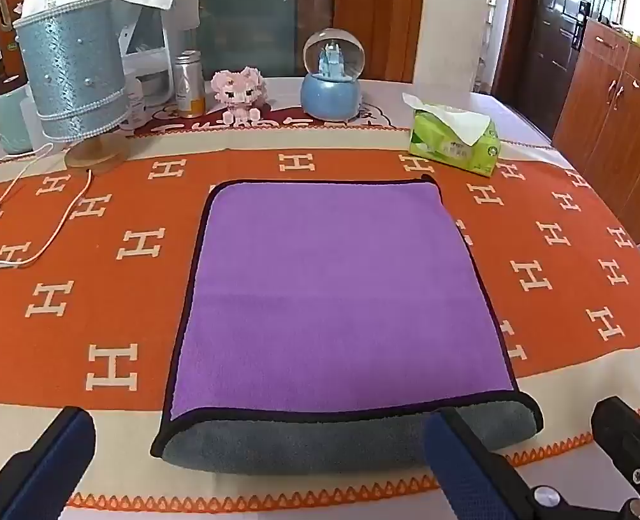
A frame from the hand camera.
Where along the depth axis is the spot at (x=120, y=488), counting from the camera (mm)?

214 millimeters

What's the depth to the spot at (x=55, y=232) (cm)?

38.6 centimeters

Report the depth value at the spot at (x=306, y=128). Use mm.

599 millimeters

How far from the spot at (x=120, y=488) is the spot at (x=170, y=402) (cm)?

7.8 centimeters

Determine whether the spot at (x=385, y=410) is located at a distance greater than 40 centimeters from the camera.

No

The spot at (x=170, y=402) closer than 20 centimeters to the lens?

No

